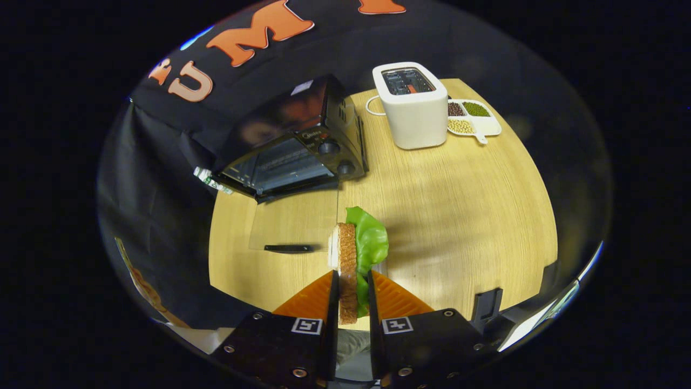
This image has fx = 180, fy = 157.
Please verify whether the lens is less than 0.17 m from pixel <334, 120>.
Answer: Nope
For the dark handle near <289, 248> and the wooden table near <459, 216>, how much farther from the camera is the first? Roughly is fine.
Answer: by 0.06 m
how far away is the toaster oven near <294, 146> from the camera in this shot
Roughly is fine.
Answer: I'd say 0.45 m.
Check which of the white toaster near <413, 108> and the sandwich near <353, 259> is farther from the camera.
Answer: The white toaster is deeper.
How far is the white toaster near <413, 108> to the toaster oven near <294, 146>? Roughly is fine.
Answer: I get 0.33 m.
